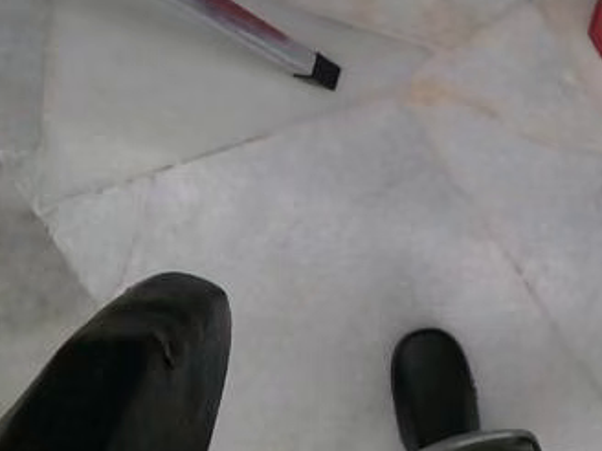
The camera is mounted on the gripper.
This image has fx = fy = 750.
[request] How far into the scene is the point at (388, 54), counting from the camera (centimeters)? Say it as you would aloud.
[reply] Sixty-six centimetres
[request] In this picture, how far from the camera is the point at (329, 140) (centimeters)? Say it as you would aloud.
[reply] Sixty-six centimetres
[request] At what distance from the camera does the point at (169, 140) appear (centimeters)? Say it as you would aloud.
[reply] Sixty-seven centimetres
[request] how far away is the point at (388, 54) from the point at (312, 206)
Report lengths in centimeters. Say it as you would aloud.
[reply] Fifteen centimetres
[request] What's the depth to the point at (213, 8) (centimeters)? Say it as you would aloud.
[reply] Fifty-five centimetres
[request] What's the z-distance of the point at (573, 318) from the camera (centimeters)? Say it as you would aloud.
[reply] Sixty-three centimetres
